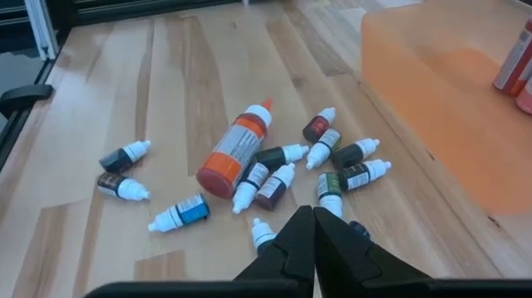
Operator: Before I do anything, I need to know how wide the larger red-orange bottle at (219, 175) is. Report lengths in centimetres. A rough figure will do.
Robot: 3 cm
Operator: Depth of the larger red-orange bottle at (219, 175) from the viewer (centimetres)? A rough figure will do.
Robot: 24 cm
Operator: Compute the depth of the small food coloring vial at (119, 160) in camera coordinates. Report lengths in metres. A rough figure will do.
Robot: 0.28 m
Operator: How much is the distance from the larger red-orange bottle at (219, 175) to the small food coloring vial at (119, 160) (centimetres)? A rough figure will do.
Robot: 11 cm
